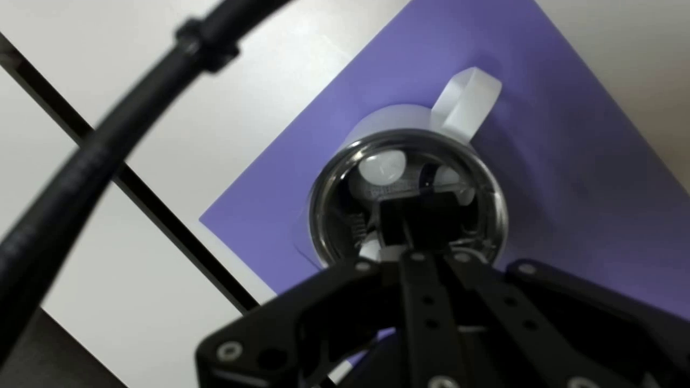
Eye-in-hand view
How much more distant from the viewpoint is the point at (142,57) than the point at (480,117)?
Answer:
9.9 centimetres
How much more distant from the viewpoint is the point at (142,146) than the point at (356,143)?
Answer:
11.9 centimetres
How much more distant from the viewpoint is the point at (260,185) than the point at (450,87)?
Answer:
8.3 centimetres
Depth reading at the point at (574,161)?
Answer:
24.5 centimetres
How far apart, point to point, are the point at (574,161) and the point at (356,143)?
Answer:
15.8 centimetres
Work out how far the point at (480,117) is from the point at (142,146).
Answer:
23.6 centimetres
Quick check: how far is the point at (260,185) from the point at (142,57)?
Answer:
11.5 centimetres
